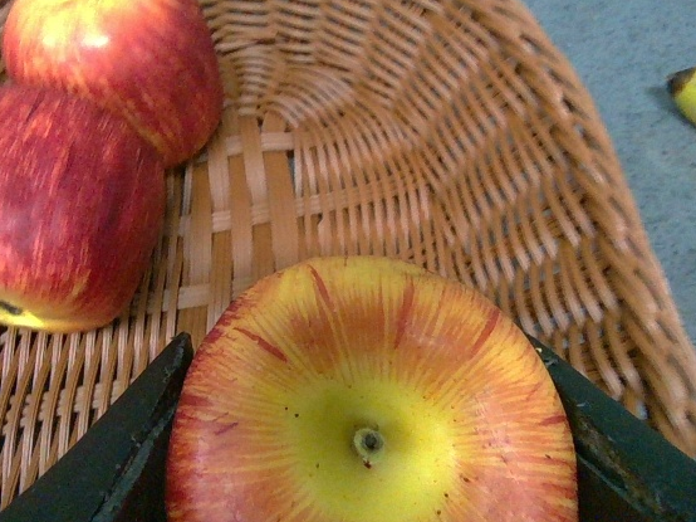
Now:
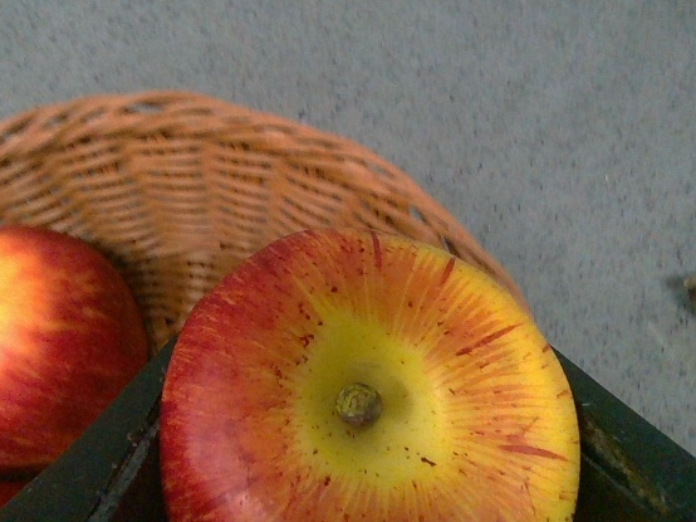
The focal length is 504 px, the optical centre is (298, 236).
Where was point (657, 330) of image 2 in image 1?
[642, 123]
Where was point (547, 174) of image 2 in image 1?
[544, 13]
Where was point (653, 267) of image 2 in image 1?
[638, 80]
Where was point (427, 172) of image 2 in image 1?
hidden
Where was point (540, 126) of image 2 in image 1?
out of view
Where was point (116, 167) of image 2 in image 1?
out of view
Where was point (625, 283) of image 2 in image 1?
[614, 91]
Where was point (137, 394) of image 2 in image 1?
on the gripper
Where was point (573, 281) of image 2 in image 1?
hidden
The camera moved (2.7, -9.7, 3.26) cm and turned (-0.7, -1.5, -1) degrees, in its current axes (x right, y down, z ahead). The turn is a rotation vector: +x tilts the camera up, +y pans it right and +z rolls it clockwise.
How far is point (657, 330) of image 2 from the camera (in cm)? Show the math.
Match in image 1: (642, 123)
Lens distortion: small
With the camera's turn undone = (642, 123) rotated by (0.7, 1.5, 1) degrees = (665, 121)
Shift in y = 121 - 330 = -209 px
Pixels from centre = 121 - 236 = -115 px
Depth = (focal length · move down - pixels from centre · move ahead) / shift = (504 · (-9.7) - (-115) · 3.26) / (-209) = (-4888.8 - (-374.9)) / (-209) = -4513.9 / (-209) = 21.6 cm
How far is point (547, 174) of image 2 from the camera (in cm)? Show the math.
Match in image 1: (544, 13)
Lens distortion: small
With the camera's turn undone = (544, 13) rotated by (0.7, 1.5, 1) degrees = (566, 7)
Shift in y = 7 - 174 = -167 px
Pixels from centre = 7 - 236 = -229 px
Depth = (focal length · move down - pixels from centre · move ahead) / shift = (504 · (-9.7) - (-229) · 3.26) / (-167) = (-4888.8 - (-746.54)) / (-167) = -4142.26 / (-167) = 24.8 cm
